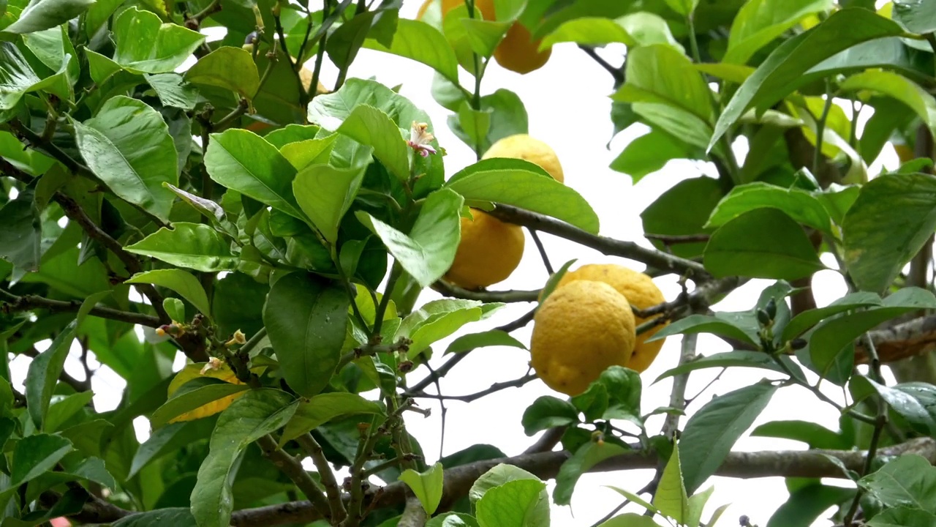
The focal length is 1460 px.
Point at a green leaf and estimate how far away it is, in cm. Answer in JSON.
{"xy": [802, 61], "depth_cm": 83.2}
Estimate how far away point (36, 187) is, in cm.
78.6
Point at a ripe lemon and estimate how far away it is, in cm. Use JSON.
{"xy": [580, 335], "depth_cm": 95.0}
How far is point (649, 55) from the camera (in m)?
1.06
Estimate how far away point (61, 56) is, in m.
0.74
